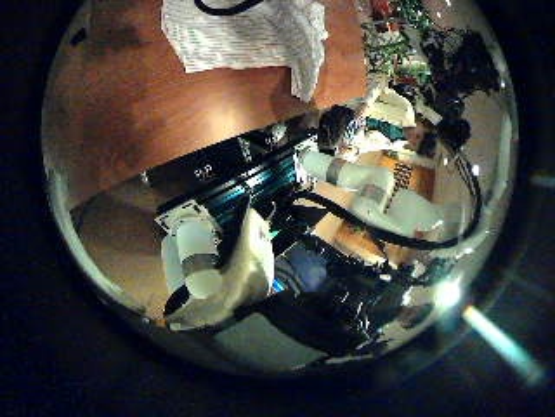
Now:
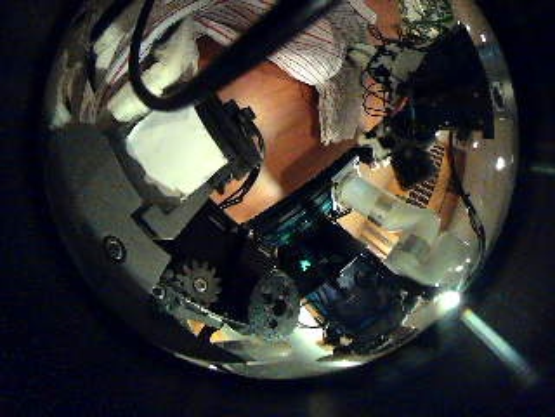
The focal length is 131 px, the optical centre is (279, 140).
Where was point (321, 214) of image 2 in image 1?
[286, 182]
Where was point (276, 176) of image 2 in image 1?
[255, 107]
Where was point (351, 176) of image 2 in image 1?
[310, 149]
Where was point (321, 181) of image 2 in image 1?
[286, 147]
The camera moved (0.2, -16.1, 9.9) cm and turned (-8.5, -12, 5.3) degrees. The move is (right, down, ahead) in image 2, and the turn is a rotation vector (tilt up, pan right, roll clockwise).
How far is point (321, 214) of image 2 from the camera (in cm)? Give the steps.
In image 1: (286, 182)
Lens distortion: too large to triangulate
Depth by eye ≈ 38.1 cm
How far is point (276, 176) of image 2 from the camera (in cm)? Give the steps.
In image 1: (255, 107)
Lens distortion: small
With the camera's turn undone = (255, 107) rotated by (8.5, 12, -5.3) degrees = (278, 87)
Shift in y = 87 - 176 = -89 px
Pixels from centre = 87 - 140 = -53 px
Depth = (focal length * move down - pixels from centre * move ahead) / shift = (131 * (-16.1) - (-53) * 9.9) / (-89) = (-2109.1 - (-524.7)) / (-89) = -1584.4 / (-89) = 17.8 cm
